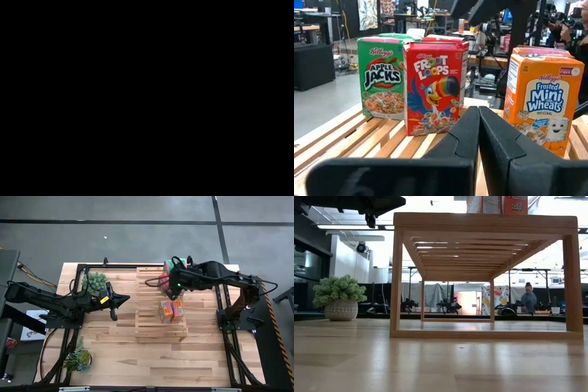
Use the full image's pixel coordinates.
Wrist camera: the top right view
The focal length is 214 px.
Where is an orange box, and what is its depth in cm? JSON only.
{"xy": [542, 100], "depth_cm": 24.5}
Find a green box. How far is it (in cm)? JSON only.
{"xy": [381, 76], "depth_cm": 31.8}
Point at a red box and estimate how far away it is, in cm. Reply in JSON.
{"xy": [440, 86], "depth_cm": 28.7}
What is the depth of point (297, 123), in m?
2.158
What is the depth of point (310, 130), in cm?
204.8
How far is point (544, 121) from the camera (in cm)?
25.2
